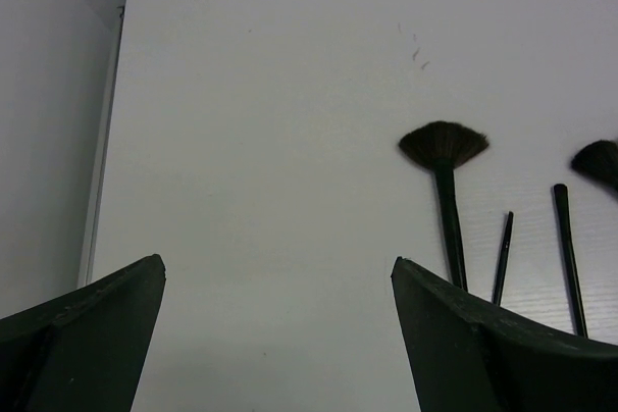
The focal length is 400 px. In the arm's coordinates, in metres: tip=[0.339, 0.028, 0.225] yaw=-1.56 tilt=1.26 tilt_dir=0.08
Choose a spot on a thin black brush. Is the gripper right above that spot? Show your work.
Thin black brush: at (560, 190)
Going straight down, the gripper lands at: (335, 328)
Offset right in the image ≈ 0.202 m
Offset up in the image ≈ 0.109 m
Image right, in the arm's axes = (cos(yaw), sin(yaw)) = (cos(-1.56), sin(-1.56)) = (0.011, -1.000)
Image up, in the arm's axes = (-sin(yaw), cos(yaw)) = (1.000, 0.011)
Move = offset right · image right + offset up · image up = 0.202 · (0.011, -1.000) + 0.109 · (1.000, 0.011) = (0.111, -0.201) m
Goal = tip + move = (0.339, 0.028) + (0.111, -0.201) = (0.450, -0.173) m
Length of the move = √(0.111² + (-0.201)²) = 0.230 m
Lined up (within 0.02 m)? 0.230 ≥ 0.02, so no
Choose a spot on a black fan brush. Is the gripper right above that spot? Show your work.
Black fan brush: at (440, 146)
Going straight down, the gripper lands at: (335, 328)
Offset right in the image ≈ 0.107 m
Offset up in the image ≈ 0.160 m
Image right, in the arm's axes = (cos(yaw), sin(yaw)) = (cos(-1.56), sin(-1.56)) = (0.011, -1.000)
Image up, in the arm's axes = (-sin(yaw), cos(yaw)) = (1.000, 0.011)
Move = offset right · image right + offset up · image up = 0.107 · (0.011, -1.000) + 0.160 · (1.000, 0.011) = (0.161, -0.105) m
Goal = tip + move = (0.339, 0.028) + (0.161, -0.105) = (0.500, -0.077) m
Length of the move = √(0.161² + (-0.105)²) = 0.192 m
Lined up (within 0.02 m)? 0.192 ≥ 0.02, so no
